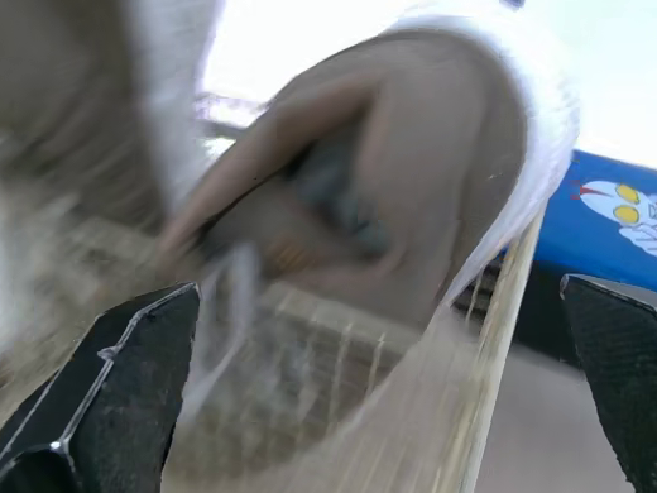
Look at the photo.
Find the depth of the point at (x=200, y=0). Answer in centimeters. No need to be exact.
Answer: 17
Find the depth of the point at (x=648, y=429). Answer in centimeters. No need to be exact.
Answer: 7
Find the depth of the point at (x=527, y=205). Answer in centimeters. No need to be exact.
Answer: 17
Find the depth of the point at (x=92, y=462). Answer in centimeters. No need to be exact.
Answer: 6
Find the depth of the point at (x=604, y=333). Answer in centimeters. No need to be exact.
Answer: 9
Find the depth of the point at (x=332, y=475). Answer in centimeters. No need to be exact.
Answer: 32
